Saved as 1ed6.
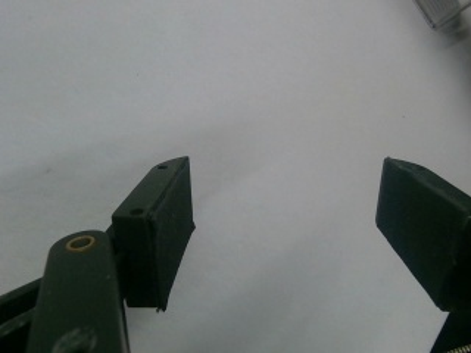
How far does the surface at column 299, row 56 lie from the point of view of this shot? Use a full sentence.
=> The z-distance from the camera to the surface at column 299, row 56 is 8.0 inches.
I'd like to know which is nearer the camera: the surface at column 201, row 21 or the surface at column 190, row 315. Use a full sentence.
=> From the camera's viewpoint, the closer of the surface at column 201, row 21 and the surface at column 190, row 315 is the surface at column 190, row 315.
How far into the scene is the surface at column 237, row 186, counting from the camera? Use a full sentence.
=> The estimated depth of the surface at column 237, row 186 from the camera is 6.1 inches.
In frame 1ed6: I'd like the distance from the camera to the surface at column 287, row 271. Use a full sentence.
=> The estimated depth of the surface at column 287, row 271 from the camera is 6.1 inches.
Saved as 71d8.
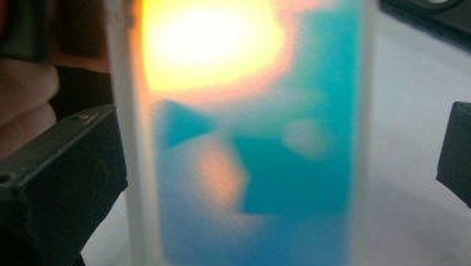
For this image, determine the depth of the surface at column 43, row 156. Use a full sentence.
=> The z-distance from the camera to the surface at column 43, row 156 is 2.6 inches.
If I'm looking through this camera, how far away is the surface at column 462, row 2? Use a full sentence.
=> As far as I can tell, the surface at column 462, row 2 is 6.1 inches from the camera.
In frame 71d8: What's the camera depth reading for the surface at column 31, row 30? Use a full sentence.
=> The depth at the surface at column 31, row 30 is 3.5 inches.
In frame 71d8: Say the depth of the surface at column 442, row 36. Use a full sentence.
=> From the lens, the surface at column 442, row 36 is about 6.5 inches away.
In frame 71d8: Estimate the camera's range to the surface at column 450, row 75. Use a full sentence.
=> The range from the camera to the surface at column 450, row 75 is 6.1 inches.
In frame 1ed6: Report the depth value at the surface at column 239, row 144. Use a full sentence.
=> The estimated depth of the surface at column 239, row 144 from the camera is 6.4 inches.
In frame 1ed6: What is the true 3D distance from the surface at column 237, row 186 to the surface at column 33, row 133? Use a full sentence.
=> In the real scene, the surface at column 237, row 186 and the surface at column 33, row 133 are separated by 3.4 inches, point to point.
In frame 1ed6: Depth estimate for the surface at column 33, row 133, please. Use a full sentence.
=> The surface at column 33, row 133 lies at roughly 4.9 inches from the camera.
